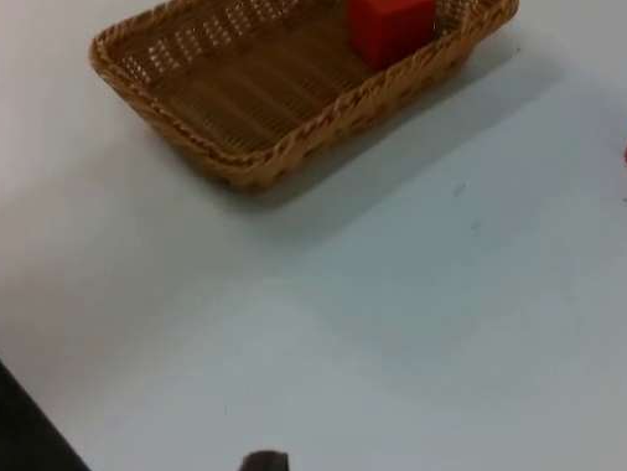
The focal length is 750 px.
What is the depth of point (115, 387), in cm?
45.3
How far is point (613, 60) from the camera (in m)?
0.63
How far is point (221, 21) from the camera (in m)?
0.61
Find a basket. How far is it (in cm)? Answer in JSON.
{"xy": [249, 91], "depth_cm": 59.8}
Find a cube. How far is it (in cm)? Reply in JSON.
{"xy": [390, 20], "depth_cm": 56.9}
